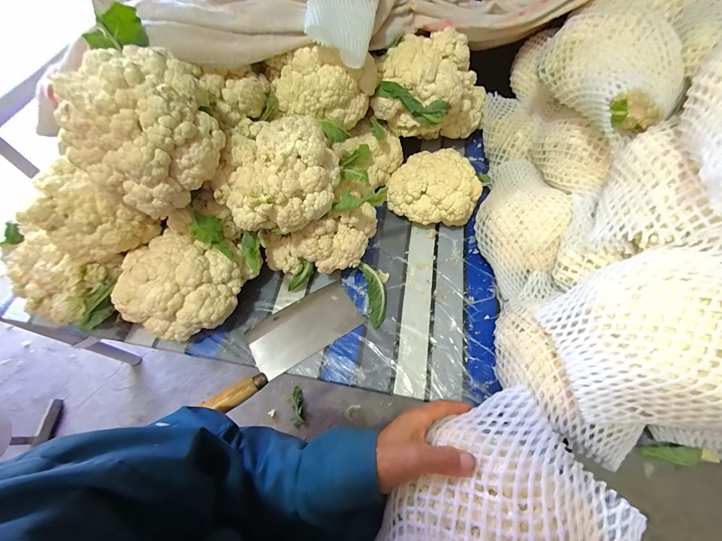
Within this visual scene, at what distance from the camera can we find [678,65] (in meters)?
0.401

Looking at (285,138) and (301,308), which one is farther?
(301,308)

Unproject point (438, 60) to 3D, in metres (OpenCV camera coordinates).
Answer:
(0.142, -0.384, 0.557)

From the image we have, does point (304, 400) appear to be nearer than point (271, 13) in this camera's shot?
No

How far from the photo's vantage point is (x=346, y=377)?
0.477m

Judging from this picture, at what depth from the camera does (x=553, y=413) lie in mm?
386

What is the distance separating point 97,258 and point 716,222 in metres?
0.742

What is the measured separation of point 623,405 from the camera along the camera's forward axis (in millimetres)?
318

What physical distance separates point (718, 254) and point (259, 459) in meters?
0.532

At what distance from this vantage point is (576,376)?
33.5 centimetres

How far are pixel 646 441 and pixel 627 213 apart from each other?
331 mm

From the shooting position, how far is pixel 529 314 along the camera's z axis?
43.0 cm

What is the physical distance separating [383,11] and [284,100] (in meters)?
0.256

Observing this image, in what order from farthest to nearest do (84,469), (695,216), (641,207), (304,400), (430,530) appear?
(304,400), (641,207), (695,216), (430,530), (84,469)

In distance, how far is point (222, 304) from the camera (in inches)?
17.53

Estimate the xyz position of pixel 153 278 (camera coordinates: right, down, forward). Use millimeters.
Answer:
(-283, 11, 419)

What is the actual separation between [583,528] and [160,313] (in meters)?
0.517

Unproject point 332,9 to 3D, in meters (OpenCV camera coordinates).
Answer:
(-0.041, -0.379, 0.444)

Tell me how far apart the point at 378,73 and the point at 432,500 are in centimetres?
64.0

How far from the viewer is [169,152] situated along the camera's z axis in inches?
13.38

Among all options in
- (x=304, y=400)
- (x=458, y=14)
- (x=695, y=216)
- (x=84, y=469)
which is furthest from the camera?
(x=304, y=400)

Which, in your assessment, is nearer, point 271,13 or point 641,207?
point 641,207

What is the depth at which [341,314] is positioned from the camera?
1.711 ft
